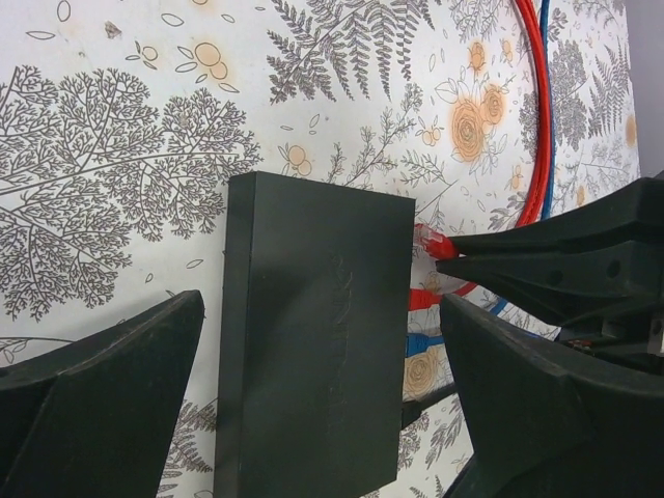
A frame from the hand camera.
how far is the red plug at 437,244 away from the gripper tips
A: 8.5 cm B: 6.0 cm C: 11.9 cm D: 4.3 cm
C: 11.9 cm

